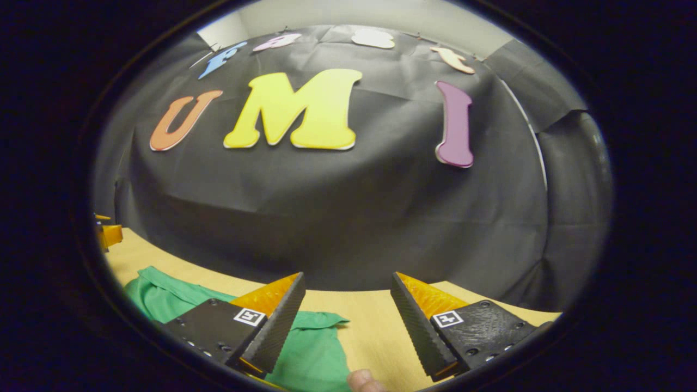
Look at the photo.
In this image, the depth of the spot at pixel (374, 158) is roughly 36.6 cm.
The spot at pixel (256, 184) and the spot at pixel (425, 253) differ in depth, and the closer of them is the spot at pixel (256, 184).
The spot at pixel (245, 288) and the spot at pixel (374, 158) sit about 43.2 cm from each other.
Along the camera's viewing axis, the spot at pixel (297, 179) is 34.8 cm out.
The spot at pixel (245, 288) is at a depth of 28.1 cm.
The camera's distance to the spot at pixel (301, 238) comes out to 35.4 cm.
